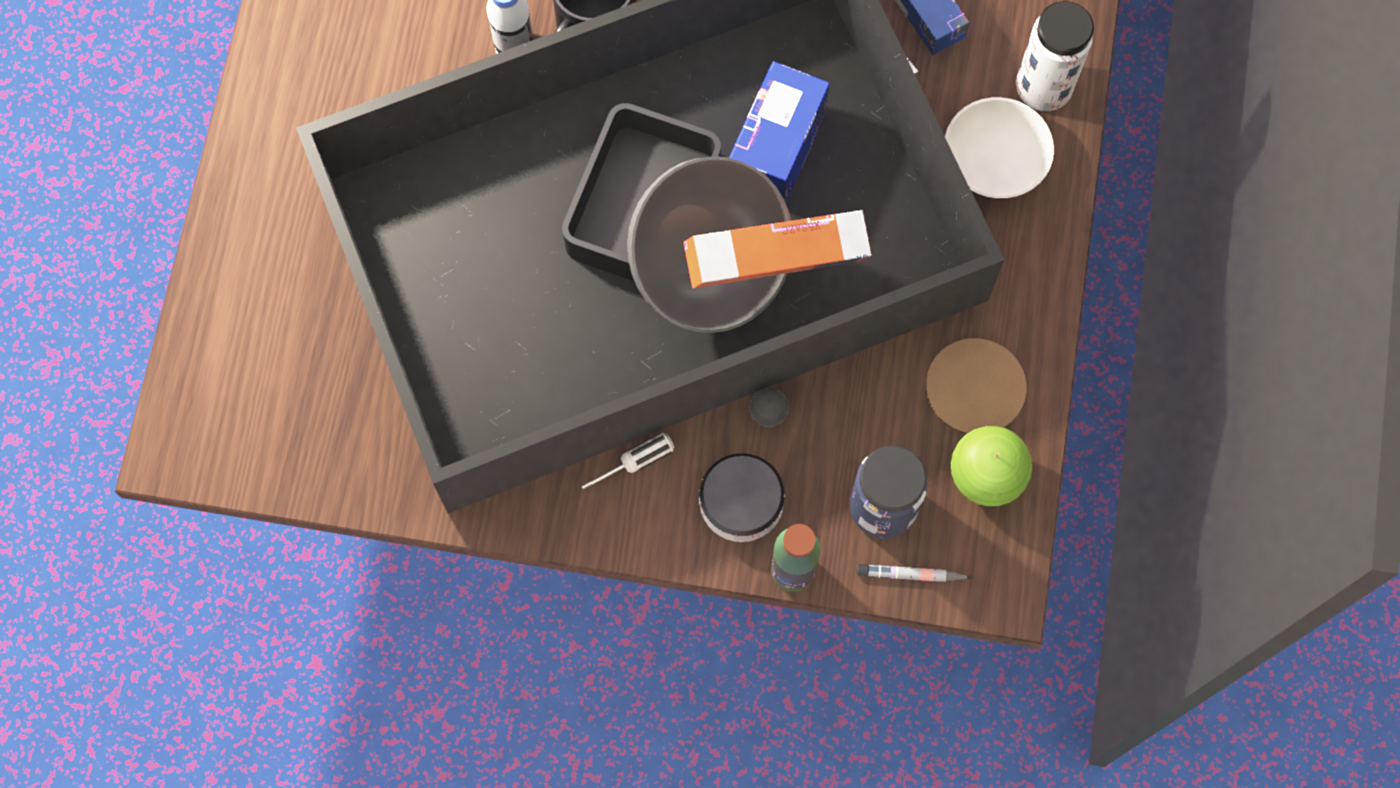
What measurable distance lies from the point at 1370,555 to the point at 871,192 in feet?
2.58

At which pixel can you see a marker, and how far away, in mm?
(908, 573), 2061 mm

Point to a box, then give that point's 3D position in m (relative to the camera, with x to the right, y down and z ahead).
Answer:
(782,125), at (0.085, -0.276, 2.128)

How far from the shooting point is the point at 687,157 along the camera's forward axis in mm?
2199

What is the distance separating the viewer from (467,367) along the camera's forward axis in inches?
83.99

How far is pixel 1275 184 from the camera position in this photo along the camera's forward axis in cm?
210.0

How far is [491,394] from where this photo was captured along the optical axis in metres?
2.12

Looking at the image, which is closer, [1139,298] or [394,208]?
[394,208]

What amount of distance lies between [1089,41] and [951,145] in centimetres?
18.5

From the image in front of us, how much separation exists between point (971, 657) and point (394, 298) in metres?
0.98

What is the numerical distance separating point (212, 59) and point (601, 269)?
1.06 m

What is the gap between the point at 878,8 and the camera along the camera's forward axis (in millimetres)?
2123

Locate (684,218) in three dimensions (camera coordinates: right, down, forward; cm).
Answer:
(-1.6, -17.8, 210.4)

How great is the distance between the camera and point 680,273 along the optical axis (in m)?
2.11

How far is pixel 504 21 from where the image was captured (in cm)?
214.3

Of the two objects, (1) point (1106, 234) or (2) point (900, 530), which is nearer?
(2) point (900, 530)

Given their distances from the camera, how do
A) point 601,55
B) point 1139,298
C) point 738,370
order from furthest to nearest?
1. point 1139,298
2. point 601,55
3. point 738,370

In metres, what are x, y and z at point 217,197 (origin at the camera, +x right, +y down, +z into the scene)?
(-0.511, -0.208, 2.192)

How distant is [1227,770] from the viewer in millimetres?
2673
